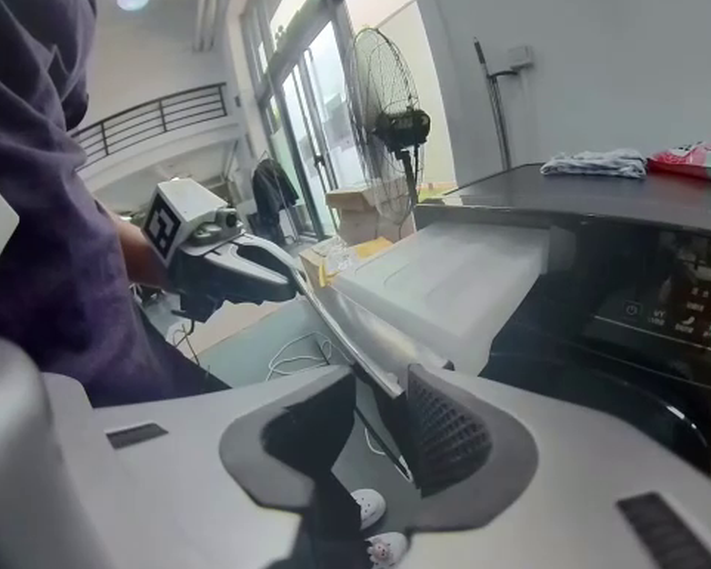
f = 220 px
| pixel x=448, y=206/pixel x=213, y=170 farther from lens | pixel x=213, y=170 |
| pixel x=349, y=387 depth value | 0.103 meters |
| true distance pixel x=213, y=170 to pixel x=349, y=387 | 5.600 meters |
| depth reading for pixel x=541, y=256 | 0.170 meters |
| pixel x=534, y=265 or pixel x=284, y=133 farther away | pixel x=284, y=133 |
